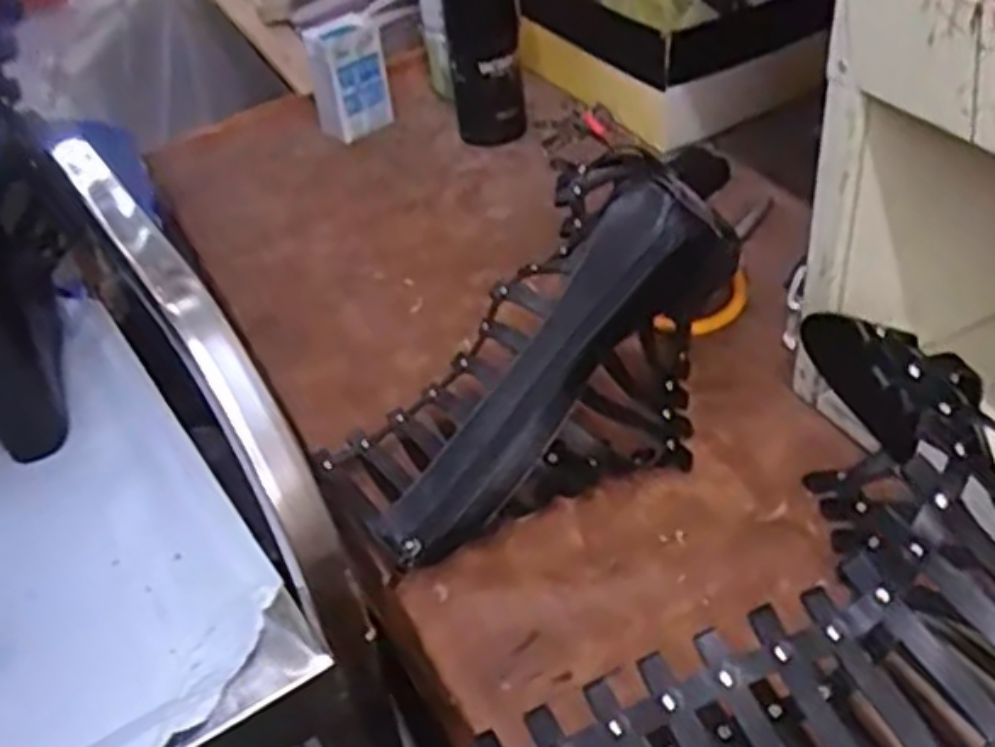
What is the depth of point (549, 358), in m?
0.562
